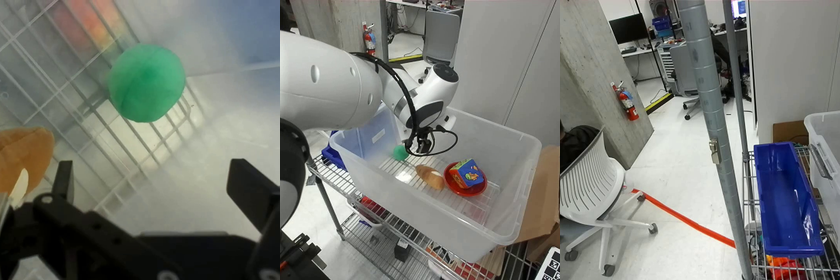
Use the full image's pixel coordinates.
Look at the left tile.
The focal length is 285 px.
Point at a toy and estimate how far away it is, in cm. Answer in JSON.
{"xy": [147, 83], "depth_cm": 22.6}
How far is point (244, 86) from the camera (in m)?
0.238
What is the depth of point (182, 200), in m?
0.315
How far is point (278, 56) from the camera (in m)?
0.191
